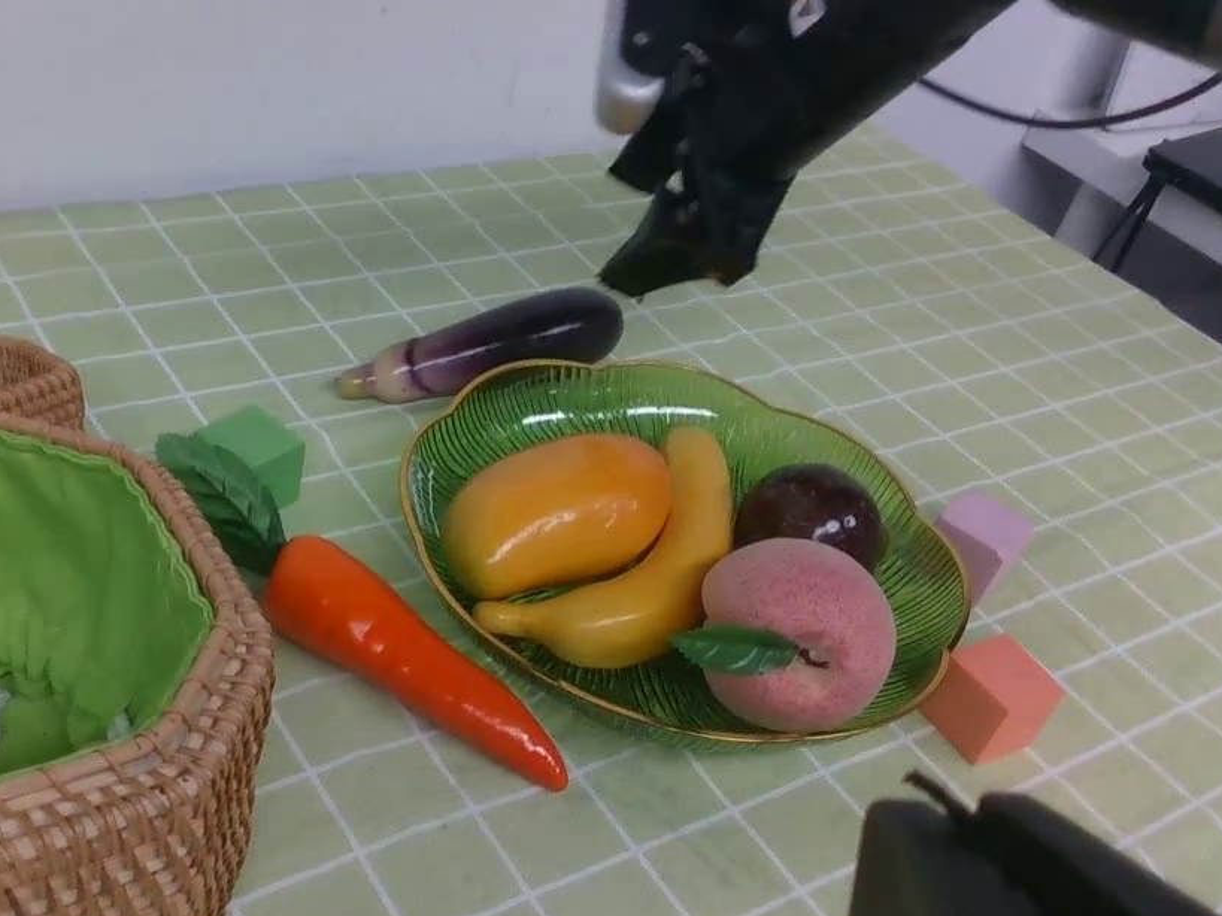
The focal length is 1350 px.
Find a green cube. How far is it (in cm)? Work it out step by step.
Pixel: (249, 430)
Endpoints: (223, 416), (302, 483)
Span in the image = √((302 − 223)² + (483 − 416)²) = 104 px
True span ≈ 4.5 cm
Depth = focal length × true span / span in the image = 1350 × 4.5 / 104 = 58.4 cm
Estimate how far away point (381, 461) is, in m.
0.657
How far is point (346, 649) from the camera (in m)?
0.522
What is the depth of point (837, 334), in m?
0.842
